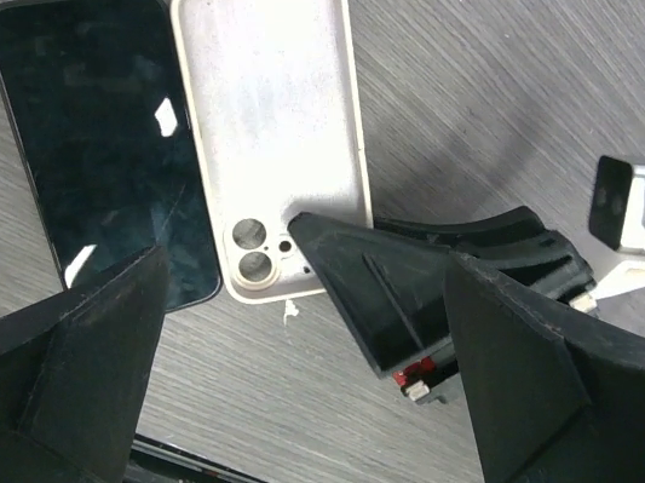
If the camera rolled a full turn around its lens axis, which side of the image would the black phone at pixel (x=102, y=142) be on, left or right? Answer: left
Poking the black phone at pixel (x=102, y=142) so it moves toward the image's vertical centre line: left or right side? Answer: left
